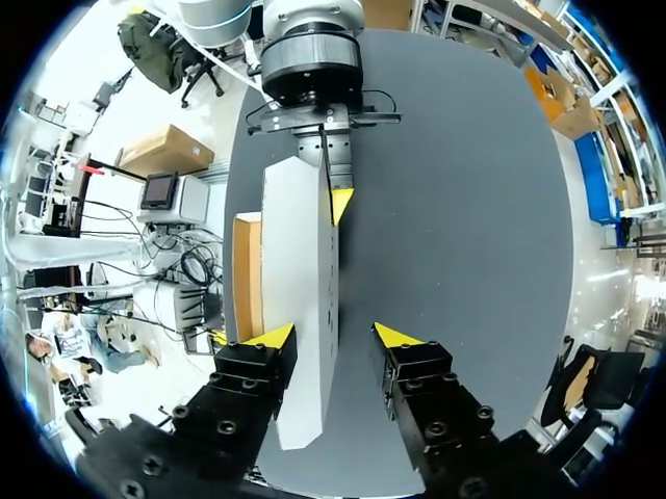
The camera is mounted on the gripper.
Prompt: Compute the depth of point (222, 211) in camera coordinates. I need it in millimetres.
Response: 1029 mm

Prompt: What's the straight distance from point (367, 252) over to point (428, 326)? I need it in millimetres.
Response: 145 mm

Prompt: Please report the distance between the lens and point (407, 78). I need it in millimetres.
Response: 302 mm

Prompt: How far from the camera would you say point (365, 212) is? I need it in millimetres.
Response: 304 mm

Prompt: Please tell me the depth of point (367, 252) as seen from the camera. I need it in millimetres.
Response: 302 mm

Prompt: How far does point (492, 379) lie from the point of view of this shot? I need it in millimetres.
Response: 271 mm

Prompt: Give me the range from the camera to point (450, 326). I need it in millimetres.
Response: 286 mm

